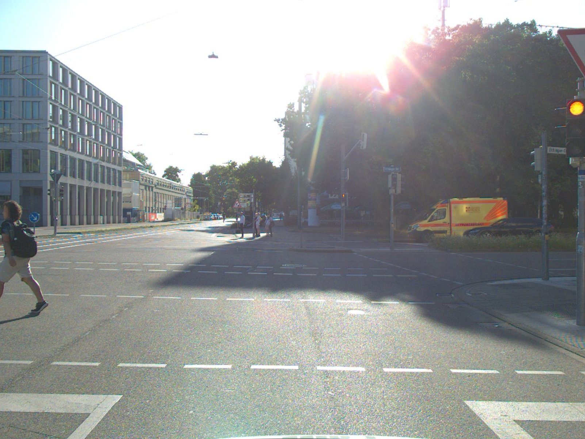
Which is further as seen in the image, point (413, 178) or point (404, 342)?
point (413, 178)

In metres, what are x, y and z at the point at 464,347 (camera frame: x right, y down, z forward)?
(2.19, 1.55, 7.49)

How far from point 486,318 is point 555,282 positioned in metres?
4.84

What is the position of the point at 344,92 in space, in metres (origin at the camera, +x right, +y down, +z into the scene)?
(4.41, -10.21, 49.81)

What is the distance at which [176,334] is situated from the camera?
307 inches

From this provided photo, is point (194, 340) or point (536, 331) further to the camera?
point (536, 331)

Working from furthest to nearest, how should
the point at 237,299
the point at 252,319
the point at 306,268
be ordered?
1. the point at 306,268
2. the point at 237,299
3. the point at 252,319

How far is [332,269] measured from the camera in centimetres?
1776

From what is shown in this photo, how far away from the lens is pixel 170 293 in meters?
11.8

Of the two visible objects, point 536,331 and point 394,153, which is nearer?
point 536,331

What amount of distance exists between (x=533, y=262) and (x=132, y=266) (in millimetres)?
12873

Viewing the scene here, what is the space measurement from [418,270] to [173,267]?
23.7 feet

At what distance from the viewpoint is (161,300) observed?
10972 millimetres

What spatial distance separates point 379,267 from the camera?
18.2 meters

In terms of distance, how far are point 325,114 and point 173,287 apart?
145 ft

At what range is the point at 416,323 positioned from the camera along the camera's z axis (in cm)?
908

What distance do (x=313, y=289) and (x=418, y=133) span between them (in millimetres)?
32432

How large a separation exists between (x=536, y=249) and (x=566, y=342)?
58.4 ft

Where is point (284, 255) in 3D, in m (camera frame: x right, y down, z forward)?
(-0.32, 1.30, 22.52)

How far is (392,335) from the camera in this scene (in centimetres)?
803

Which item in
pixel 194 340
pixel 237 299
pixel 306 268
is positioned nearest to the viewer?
pixel 194 340

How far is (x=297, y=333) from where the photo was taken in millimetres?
8042

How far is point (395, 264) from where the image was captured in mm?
19421
